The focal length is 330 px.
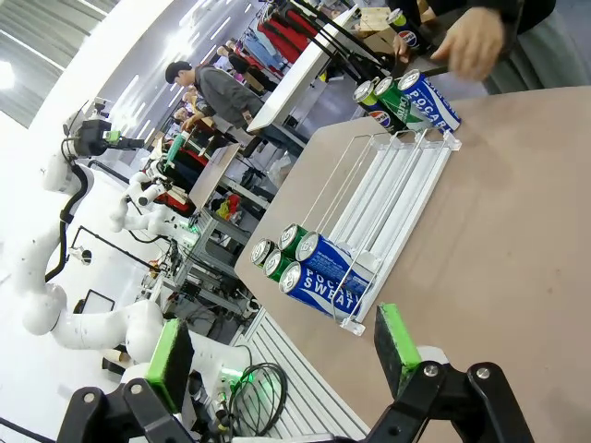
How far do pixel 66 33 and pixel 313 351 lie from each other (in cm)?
433.9

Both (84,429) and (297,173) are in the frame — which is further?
(297,173)

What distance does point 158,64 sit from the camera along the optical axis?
3886mm

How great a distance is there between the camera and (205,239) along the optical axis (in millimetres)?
2521

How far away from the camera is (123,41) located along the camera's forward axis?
3.210 m

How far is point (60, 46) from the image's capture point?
2822 millimetres

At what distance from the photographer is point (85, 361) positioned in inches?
111.28

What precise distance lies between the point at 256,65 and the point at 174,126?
5.227 ft

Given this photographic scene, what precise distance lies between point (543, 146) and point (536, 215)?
11.6 centimetres

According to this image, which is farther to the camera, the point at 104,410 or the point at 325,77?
the point at 325,77

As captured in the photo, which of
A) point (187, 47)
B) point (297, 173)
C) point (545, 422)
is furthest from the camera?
point (187, 47)

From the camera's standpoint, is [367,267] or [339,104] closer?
[367,267]

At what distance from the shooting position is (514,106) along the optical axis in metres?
0.457

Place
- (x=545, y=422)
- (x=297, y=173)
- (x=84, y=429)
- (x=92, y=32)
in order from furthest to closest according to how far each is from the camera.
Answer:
1. (x=92, y=32)
2. (x=297, y=173)
3. (x=545, y=422)
4. (x=84, y=429)

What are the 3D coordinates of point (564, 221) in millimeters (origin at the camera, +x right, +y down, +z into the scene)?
(325, -10, 313)

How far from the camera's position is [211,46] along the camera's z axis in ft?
13.432

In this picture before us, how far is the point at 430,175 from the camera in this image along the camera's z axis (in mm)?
553

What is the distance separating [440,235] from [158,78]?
182.39 inches

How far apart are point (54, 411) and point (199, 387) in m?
2.764

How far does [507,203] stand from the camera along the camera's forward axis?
0.401 metres

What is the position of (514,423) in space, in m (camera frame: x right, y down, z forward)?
(0.067, 0.060, 0.075)

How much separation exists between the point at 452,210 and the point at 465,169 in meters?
0.080

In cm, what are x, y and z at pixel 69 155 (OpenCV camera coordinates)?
(-56.3, -18.3, 68.8)
